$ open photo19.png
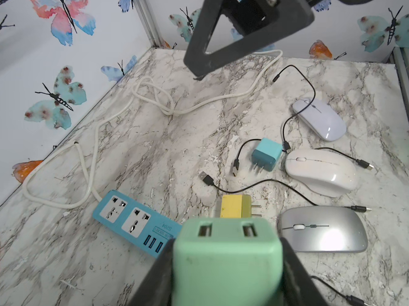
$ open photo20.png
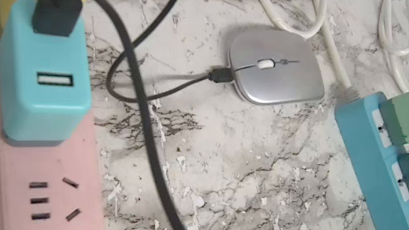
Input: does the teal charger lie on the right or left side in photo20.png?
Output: Left
